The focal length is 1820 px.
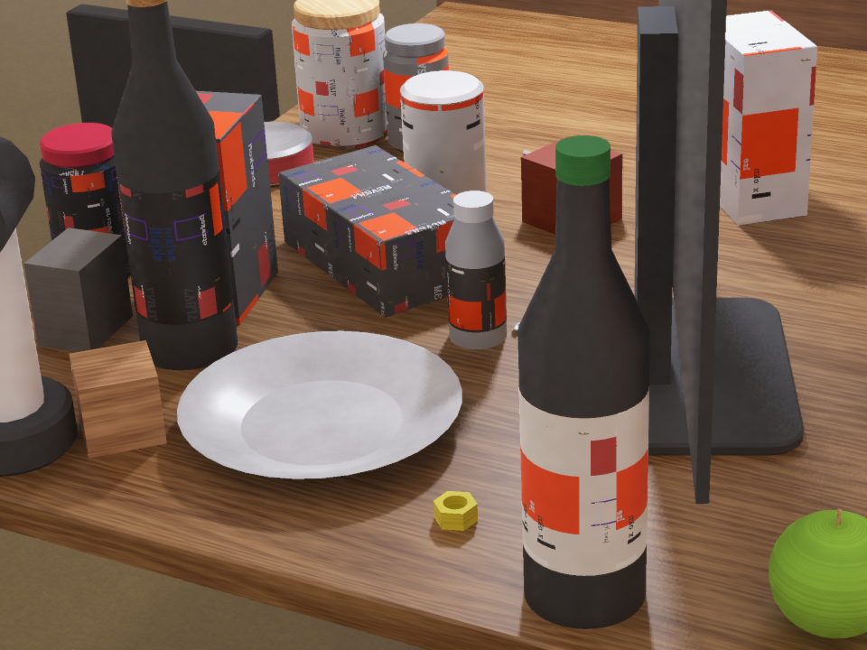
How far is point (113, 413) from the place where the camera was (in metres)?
1.285

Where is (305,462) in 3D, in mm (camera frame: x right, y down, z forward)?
(-89, 96, 1271)

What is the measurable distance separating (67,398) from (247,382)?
13.6cm

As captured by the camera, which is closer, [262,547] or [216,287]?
[262,547]

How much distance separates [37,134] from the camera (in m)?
4.117

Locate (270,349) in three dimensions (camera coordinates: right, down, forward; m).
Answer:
(-0.124, 0.019, 1.385)

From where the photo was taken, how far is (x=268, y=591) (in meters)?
1.177

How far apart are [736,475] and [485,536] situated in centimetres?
18.4

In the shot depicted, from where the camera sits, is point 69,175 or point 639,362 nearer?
point 639,362

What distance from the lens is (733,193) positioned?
1580 millimetres

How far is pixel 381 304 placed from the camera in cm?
146.0

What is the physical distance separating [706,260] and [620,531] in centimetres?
17.8

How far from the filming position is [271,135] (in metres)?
1.716

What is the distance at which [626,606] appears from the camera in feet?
3.618

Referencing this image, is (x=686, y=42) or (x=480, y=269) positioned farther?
(x=480, y=269)

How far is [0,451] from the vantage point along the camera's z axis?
4.152 ft

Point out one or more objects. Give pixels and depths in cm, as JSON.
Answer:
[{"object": "jar", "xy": [340, 71], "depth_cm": 172.6}, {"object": "bottle", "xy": [476, 273], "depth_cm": 137.9}]

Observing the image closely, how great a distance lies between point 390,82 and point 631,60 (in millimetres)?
347
